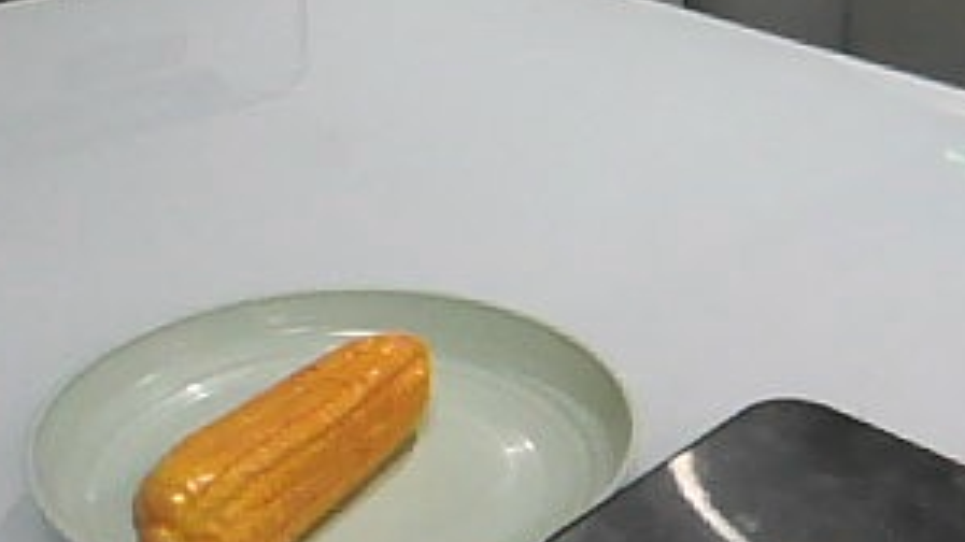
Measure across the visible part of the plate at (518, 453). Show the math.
Real size ≈ 19.0 cm
Opposite edges: (30, 459), (627, 459)
Apparent size = 627 - 30 = 597 px
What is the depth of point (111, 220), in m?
0.728
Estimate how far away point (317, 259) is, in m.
0.707
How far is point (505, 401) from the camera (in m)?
0.592
